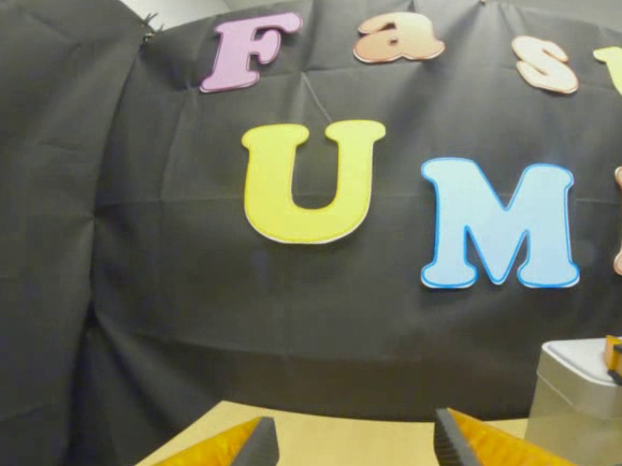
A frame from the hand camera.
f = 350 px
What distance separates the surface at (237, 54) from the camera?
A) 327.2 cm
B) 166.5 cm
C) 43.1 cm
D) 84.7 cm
D
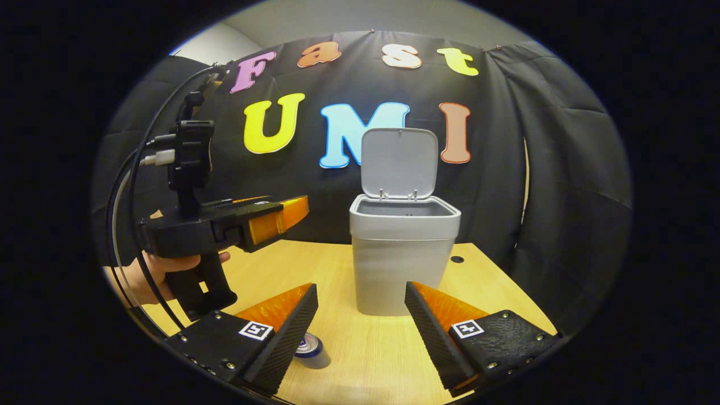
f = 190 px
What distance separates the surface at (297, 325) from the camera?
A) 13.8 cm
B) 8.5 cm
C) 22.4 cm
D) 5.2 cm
B
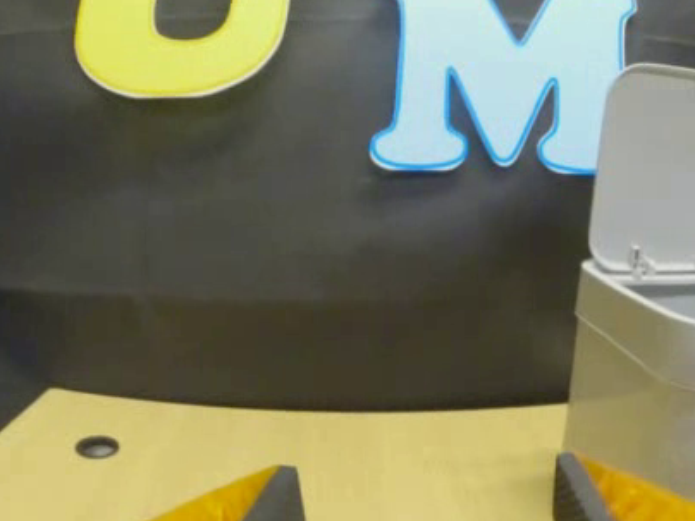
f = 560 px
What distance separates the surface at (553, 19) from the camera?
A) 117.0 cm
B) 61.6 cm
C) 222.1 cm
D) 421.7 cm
B
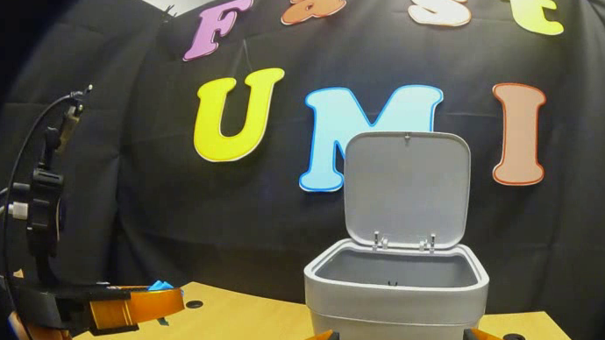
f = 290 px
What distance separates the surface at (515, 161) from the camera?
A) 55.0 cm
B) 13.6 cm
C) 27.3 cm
A
